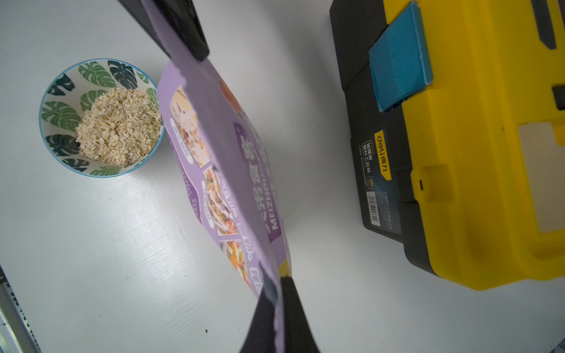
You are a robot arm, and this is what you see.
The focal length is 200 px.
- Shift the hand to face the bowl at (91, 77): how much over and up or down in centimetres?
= left 21.5 / up 7.8
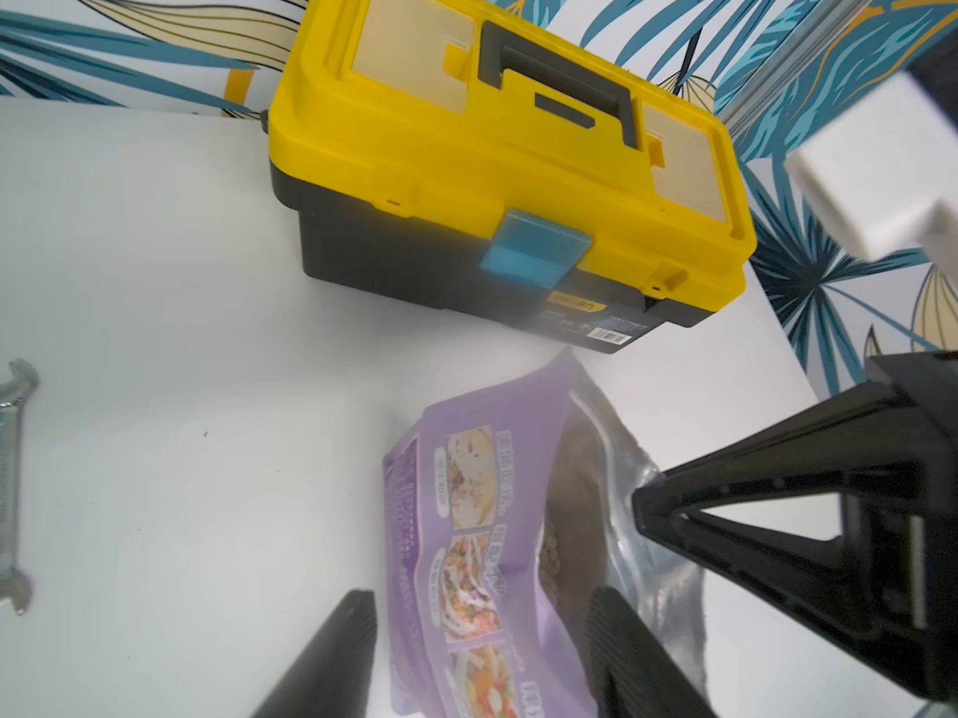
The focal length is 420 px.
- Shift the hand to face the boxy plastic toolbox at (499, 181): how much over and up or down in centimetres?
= right 1.2 / up 6.7
